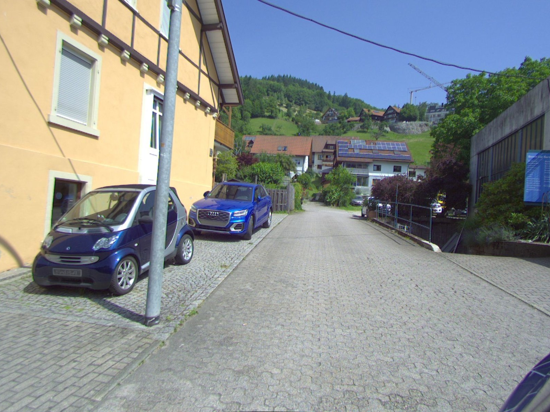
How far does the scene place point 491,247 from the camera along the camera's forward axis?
10826mm

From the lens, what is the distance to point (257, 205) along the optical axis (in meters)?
10.1

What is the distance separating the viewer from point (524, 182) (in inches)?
432

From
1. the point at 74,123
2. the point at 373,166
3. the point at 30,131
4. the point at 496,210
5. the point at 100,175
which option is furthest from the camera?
the point at 373,166

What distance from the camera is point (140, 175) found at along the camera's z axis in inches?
367

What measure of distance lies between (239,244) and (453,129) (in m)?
42.1

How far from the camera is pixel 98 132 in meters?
7.83

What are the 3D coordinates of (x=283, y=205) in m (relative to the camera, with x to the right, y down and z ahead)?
(0.49, 0.00, 19.94)

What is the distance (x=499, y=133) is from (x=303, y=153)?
6010cm

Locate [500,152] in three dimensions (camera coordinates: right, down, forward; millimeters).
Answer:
(10179, -2343, 15638)

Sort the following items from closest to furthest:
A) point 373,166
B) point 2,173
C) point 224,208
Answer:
point 2,173 → point 224,208 → point 373,166

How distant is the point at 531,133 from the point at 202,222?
12597mm

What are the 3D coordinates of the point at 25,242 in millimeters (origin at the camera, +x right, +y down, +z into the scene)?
(-4683, 663, 6306)

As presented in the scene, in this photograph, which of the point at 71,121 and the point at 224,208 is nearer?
the point at 71,121

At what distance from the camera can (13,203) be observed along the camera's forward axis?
6.06m

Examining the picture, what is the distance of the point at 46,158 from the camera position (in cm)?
661

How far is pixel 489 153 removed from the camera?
56.1 feet

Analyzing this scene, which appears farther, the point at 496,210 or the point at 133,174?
the point at 496,210

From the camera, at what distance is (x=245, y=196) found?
10963 millimetres

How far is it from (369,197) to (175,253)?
19580mm

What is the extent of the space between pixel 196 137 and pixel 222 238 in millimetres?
4615

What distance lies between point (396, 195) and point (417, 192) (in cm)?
117

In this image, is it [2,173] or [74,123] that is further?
[74,123]
